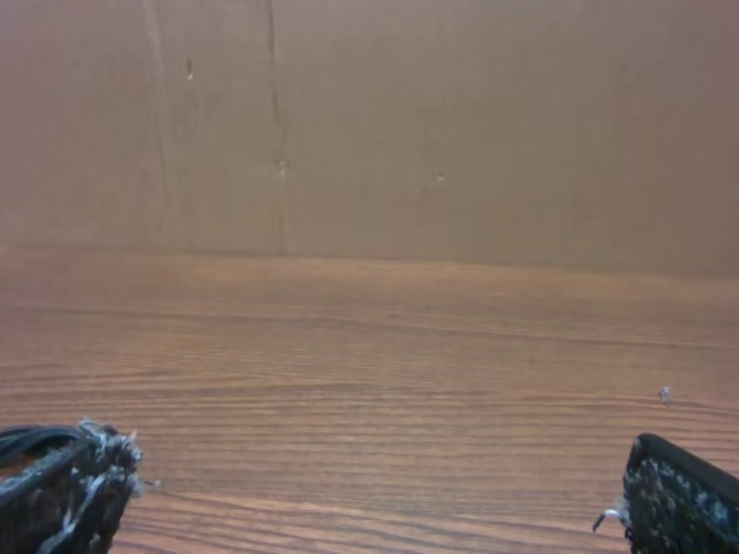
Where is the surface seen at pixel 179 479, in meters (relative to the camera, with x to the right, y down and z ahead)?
(-0.122, 0.130, 0.325)

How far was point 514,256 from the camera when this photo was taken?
62.6 centimetres

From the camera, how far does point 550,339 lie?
0.471 metres

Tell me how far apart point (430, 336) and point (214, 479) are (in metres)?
0.232

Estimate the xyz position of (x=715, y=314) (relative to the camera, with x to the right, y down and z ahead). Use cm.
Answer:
(36.5, 4.0, 51.3)

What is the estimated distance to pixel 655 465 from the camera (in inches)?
3.33

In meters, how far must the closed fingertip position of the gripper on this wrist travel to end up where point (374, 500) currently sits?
0.236

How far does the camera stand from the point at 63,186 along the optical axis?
25.79 inches

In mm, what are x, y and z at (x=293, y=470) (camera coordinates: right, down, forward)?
(-50, 127, 331)

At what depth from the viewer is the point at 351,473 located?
1.075ft

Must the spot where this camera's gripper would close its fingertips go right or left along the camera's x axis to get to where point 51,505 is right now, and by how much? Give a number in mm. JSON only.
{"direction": "left", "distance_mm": 48}

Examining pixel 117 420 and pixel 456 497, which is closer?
pixel 456 497

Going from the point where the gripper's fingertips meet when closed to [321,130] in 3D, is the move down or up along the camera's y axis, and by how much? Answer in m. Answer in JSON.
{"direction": "up", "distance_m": 0.207}

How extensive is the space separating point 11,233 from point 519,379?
69.0cm

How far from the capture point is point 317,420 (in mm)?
374

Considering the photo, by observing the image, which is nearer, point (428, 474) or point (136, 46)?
point (428, 474)

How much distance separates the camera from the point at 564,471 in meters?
0.326

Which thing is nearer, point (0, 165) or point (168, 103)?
point (168, 103)

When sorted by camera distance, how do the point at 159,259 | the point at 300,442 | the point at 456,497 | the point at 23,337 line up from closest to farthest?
1. the point at 456,497
2. the point at 300,442
3. the point at 23,337
4. the point at 159,259

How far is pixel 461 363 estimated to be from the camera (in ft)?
1.437

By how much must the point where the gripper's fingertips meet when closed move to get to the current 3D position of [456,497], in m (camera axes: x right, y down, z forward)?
(0.051, 0.103, 0.214)

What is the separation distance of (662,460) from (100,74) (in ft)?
2.234

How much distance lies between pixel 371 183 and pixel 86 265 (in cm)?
37.1

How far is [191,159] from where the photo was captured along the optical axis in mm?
621

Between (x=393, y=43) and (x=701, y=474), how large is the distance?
547 mm

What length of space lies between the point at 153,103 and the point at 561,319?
525mm

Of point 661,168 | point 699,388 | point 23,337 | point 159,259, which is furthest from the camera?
point 159,259
